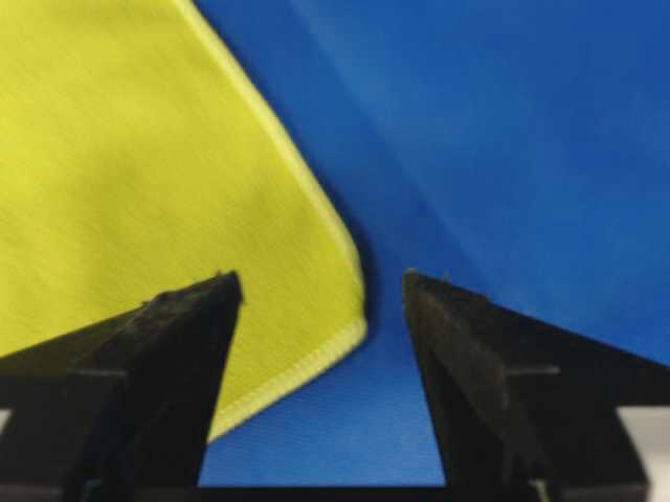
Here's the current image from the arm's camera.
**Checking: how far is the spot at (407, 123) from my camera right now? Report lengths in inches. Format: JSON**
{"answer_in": 10.6}

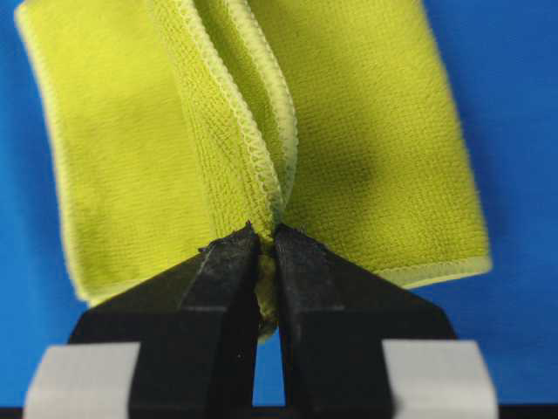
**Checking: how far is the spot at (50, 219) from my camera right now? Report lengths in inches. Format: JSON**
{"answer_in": 8.4}

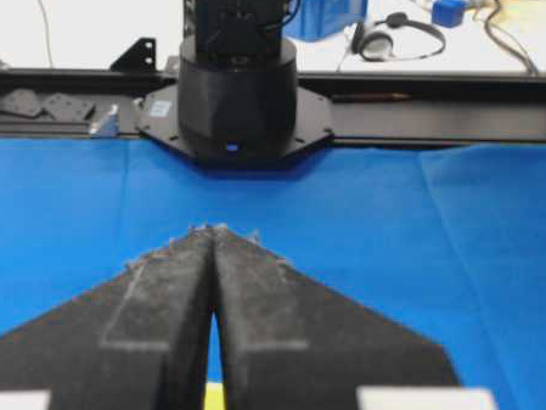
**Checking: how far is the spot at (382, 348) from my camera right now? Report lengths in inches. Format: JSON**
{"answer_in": 3.5}

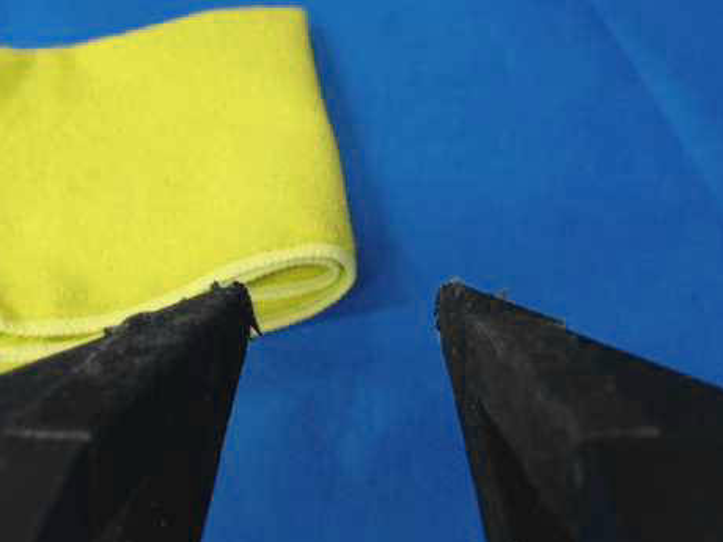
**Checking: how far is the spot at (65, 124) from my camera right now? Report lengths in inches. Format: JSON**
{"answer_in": 15.8}

